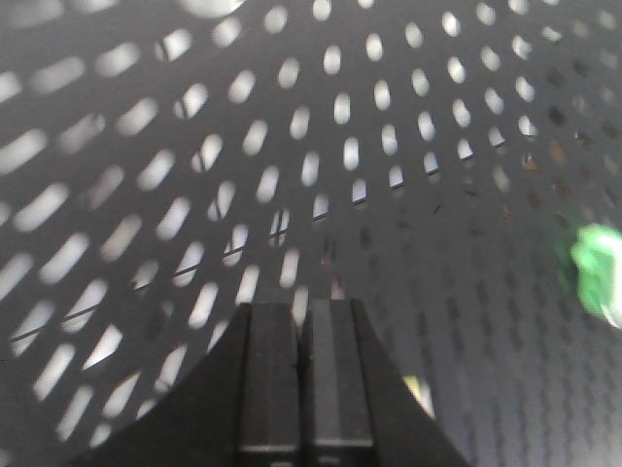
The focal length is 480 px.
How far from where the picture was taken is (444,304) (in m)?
0.20

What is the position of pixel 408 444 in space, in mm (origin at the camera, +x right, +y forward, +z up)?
(15, 68, -32)

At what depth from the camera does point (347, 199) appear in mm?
169

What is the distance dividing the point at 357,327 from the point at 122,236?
0.08 meters

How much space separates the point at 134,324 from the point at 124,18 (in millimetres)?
91

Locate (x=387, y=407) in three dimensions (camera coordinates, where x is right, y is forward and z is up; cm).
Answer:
(1.4, 7.6, -3.1)

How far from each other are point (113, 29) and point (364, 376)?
0.11m

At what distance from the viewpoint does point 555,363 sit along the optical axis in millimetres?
238

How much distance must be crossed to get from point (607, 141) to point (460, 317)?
102 millimetres

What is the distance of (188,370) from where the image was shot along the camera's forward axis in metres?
0.16

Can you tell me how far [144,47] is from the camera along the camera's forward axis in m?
0.14

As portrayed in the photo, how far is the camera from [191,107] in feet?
0.47

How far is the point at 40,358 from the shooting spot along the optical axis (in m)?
0.14

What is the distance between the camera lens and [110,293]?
0.15 m

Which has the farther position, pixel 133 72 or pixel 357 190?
pixel 357 190

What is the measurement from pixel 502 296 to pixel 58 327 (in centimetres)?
17.3

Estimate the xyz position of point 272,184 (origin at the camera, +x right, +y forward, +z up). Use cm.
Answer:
(-0.9, 15.8, 1.0)

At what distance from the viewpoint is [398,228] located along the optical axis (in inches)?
7.09

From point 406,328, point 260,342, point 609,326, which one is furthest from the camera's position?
point 609,326

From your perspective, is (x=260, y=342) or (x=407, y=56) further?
(x=407, y=56)

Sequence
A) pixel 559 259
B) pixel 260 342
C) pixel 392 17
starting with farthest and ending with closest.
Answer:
pixel 559 259, pixel 392 17, pixel 260 342

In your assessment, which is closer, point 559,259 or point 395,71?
point 395,71
